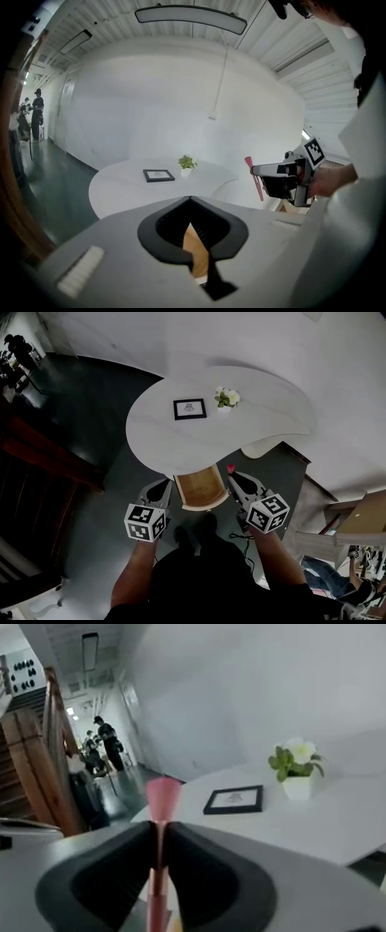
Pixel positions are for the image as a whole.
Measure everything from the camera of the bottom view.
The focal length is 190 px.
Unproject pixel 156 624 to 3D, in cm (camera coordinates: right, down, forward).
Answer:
(-33.8, -156.0, 146.2)

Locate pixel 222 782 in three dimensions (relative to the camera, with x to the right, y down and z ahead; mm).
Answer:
(103, 19, 677)

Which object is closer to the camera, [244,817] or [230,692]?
[244,817]

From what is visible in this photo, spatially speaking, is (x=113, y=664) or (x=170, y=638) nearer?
(x=170, y=638)

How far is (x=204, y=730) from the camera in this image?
168.6cm

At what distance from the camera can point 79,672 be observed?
114.81 inches

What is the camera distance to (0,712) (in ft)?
7.57

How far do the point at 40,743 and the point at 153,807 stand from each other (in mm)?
892

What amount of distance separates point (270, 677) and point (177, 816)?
2.928ft

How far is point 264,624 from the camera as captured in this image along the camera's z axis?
756 millimetres

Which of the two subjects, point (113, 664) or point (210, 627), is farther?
point (113, 664)

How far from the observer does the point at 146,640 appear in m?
1.76

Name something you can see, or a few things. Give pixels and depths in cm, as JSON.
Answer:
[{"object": "thin pink stick", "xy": [162, 796], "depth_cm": 12.3}, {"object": "wooden staircase", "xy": [20, 753], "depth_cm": 64.0}]

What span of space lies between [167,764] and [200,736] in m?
1.23

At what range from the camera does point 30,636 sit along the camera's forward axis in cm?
114.1

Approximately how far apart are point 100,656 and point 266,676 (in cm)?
321.6

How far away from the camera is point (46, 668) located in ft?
6.34

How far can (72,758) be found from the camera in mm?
2083
